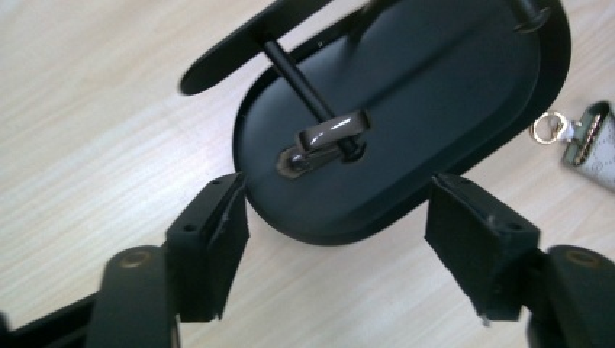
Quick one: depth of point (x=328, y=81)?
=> about 26.2 cm
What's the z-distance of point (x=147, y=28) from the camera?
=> about 24.8 cm
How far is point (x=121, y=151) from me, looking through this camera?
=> about 25.0 cm
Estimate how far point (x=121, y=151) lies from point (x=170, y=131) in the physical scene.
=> about 4.2 cm
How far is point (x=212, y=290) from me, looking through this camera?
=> about 7.3 cm
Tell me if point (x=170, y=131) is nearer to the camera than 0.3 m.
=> yes
